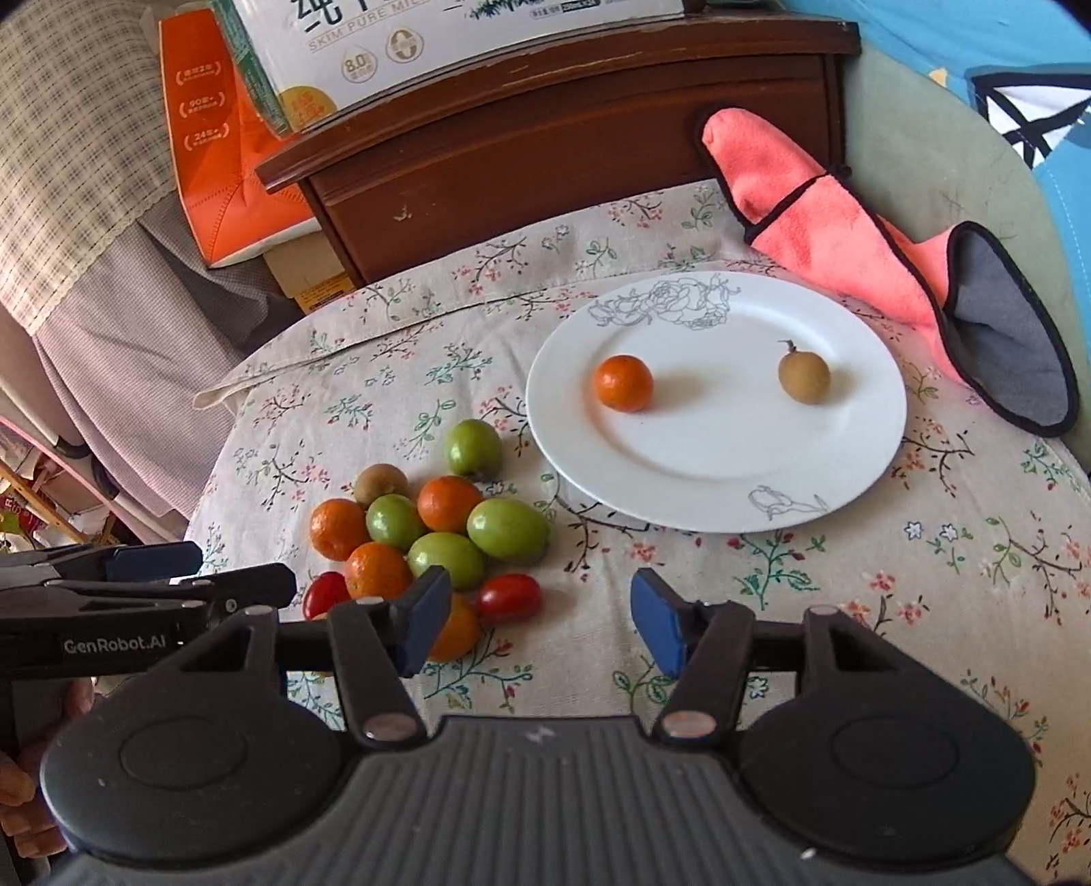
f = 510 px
Query: If objects were handed over in order from the top of the image to the bottom, which of the red tomato seen at column 509, row 598 or the pink mitt would be handed over first?
Result: the pink mitt
Query: In a list sorted by decreasing x-coordinate, would an object exactly at the image centre come before or after the pink mitt?
Result: after
Query: If a depth image from this camera shows near things brighter, would the pink mitt appear darker than the red tomato seen at column 509, row 598?
Result: yes
Query: If a sheet were pulled sideways across the picture so it covered the red tomato seen at column 509, row 598 before the pink mitt, which side would it come from, right or left?
Result: left
